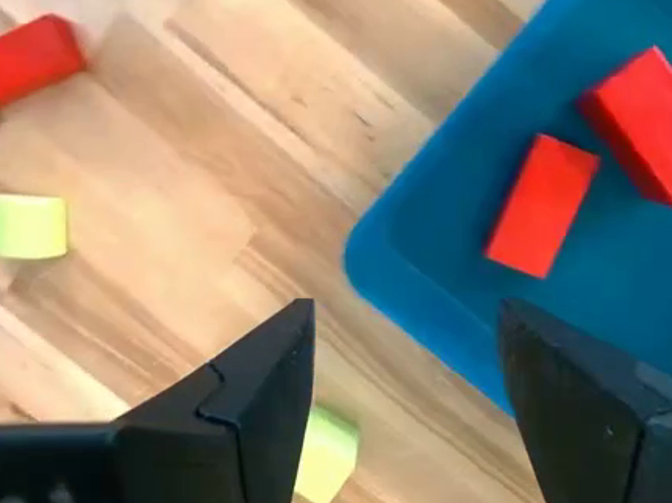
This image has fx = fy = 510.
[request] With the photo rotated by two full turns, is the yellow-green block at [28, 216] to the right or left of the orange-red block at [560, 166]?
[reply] left
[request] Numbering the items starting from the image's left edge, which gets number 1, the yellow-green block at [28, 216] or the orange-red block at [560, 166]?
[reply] the yellow-green block
